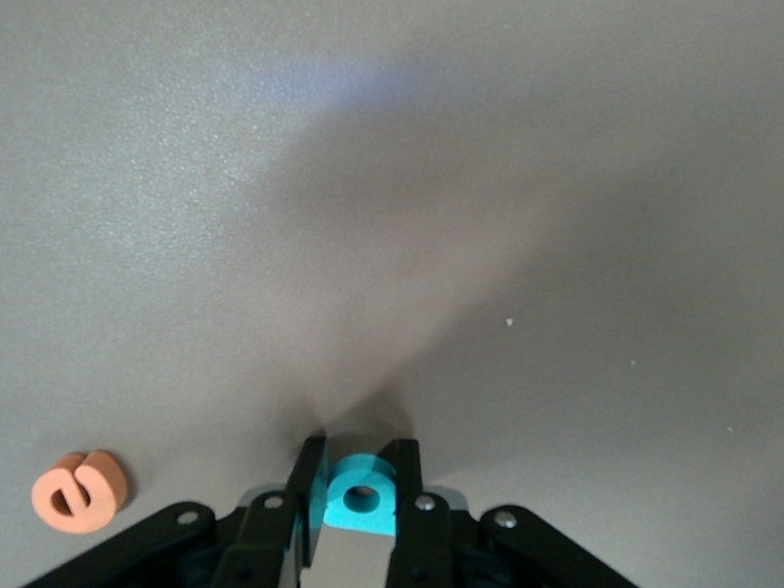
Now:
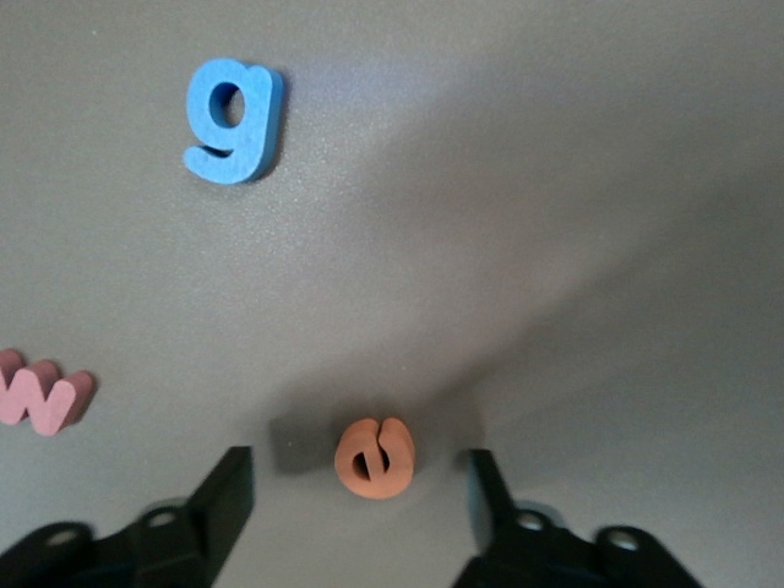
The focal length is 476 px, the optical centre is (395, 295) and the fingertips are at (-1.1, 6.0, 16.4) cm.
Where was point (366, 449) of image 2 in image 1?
[65, 486]
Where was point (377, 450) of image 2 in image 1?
[76, 486]
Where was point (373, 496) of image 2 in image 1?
[76, 531]
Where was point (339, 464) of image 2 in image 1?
[38, 502]
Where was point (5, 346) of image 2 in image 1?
out of view
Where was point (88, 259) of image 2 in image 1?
out of view
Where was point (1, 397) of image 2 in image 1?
out of view
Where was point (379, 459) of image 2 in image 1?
[79, 495]
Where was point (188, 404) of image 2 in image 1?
out of view
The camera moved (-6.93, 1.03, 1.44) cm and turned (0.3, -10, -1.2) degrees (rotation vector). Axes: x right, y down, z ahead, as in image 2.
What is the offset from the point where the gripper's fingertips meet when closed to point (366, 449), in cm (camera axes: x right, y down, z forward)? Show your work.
Same point in image 1: (65, 486)
Lens distortion: small
With the camera's turn undone = (65, 486) rotated by (-0.3, 10, 1.2) degrees = (172, 465)
Disparity in x = 172 − 366 = -194 px
Pixels from centre = 172 − 395 = -223 px
Depth = (focal length × move right − pixels from centre × move ahead) ÷ disparity = (476 × (-6.93) − (-223) × 1.44) ÷ (-194) = (-3298.68 − (-321.12)) ÷ (-194) = -2977.56 ÷ (-194) = 15.3 cm
Right of the camera = (x − centre x) × depth ÷ focal length = (366 − 395) × 15.3 ÷ 476 = -0.9 cm
Down from the camera = (y − centre y) × depth ÷ focal length = (449 − 295) × 15.3 ÷ 476 = 5.0 cm
From the fingertips = (right, down, depth) − fingertips = (-0.9, 5.0, 15.3) − (-1.1, 6.0, 16.4) = (0.2, -1.0, -1.1) cm
Between the fingers? maybe
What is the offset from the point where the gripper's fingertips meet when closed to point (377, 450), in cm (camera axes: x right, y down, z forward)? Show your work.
Same point in image 1: (76, 486)
Lens distortion: small
With the camera's turn undone = (76, 486) rotated by (-0.3, 10, 1.2) degrees = (181, 466)
Disparity in x = 181 − 377 = -196 px
Pixels from centre = 181 − 395 = -214 px
Depth = (focal length × move right − pixels from centre × move ahead) ÷ disparity = (476 × (-6.93) − (-214) × 1.44) ÷ (-196) = (-3298.68 − (-308.16)) ÷ (-196) = -2990.52 ÷ (-196) = 15.3 cm
Right of the camera = (x − centre x) × depth ÷ focal length = (377 − 395) × 15.3 ÷ 476 = -0.6 cm
Down from the camera = (y − centre y) × depth ÷ focal length = (450 − 295) × 15.3 ÷ 476 = 5.0 cm
From the fingertips = (right, down, depth) − fingertips = (-0.6, 5.0, 15.3) − (-1.1, 6.0, 16.4) = (0.5, -1.0, -1.1) cm
Between the fingers? maybe
